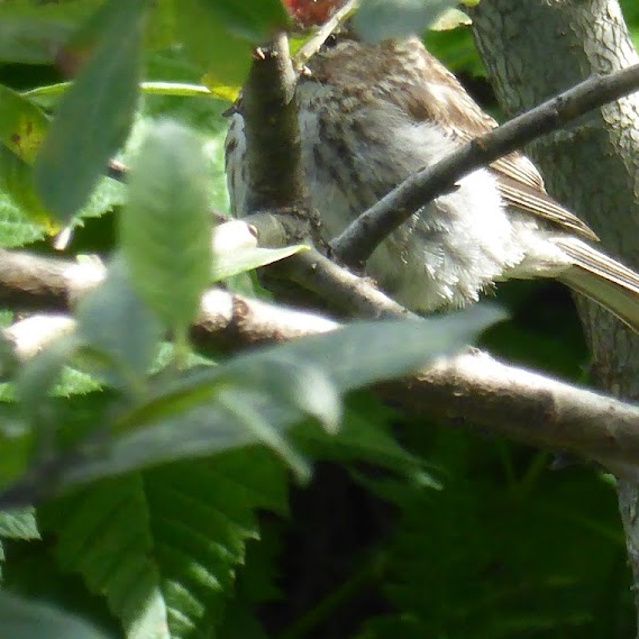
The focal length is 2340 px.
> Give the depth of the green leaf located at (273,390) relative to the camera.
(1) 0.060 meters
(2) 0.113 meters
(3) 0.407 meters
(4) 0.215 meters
3
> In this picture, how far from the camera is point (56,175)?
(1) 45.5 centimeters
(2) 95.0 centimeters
1
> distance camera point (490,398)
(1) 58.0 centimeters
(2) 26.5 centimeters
1
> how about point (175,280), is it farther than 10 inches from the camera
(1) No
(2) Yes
2
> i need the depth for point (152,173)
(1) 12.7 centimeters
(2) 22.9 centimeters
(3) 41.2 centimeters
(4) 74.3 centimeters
3
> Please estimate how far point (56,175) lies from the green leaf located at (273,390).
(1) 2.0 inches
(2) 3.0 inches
2
